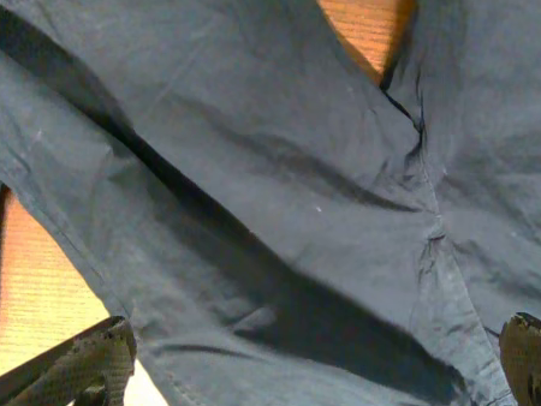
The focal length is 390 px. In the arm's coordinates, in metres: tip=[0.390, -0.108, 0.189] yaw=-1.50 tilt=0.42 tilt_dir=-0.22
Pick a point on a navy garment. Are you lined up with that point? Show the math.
Navy garment: pixel (317, 221)
Going straight down, the gripper lands at: (283, 229)
Error right in the image: about 0.026 m
Error up in the image: about 0.006 m
Image right, in the arm's axes = (cos(yaw), sin(yaw)) = (cos(-1.50), sin(-1.50)) = (0.071, -0.997)
Image up, in the arm's axes = (-sin(yaw), cos(yaw)) = (0.997, 0.071)
Move = error right * image right + error up * image up = 0.026 * (0.071, -0.997) + 0.006 * (0.997, 0.071) = (0.008, -0.025) m
Goal = tip + move = (0.390, -0.108) + (0.008, -0.025) = (0.398, -0.133) m
Length of the move = sqrt(0.008^2 + (-0.025)^2) = 0.026 m
Lined up (within 0.02 m)? 0.026 >= 0.02, so no
